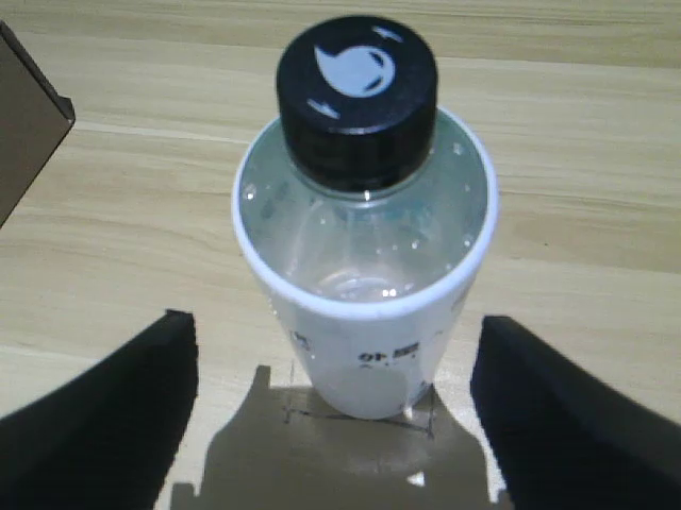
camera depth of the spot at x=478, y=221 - 4.6 inches
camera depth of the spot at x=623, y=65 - 13.0 inches
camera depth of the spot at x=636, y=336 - 10.0 inches
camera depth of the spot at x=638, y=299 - 10.3 inches
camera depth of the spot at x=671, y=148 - 11.8 inches
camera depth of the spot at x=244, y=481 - 9.3 inches
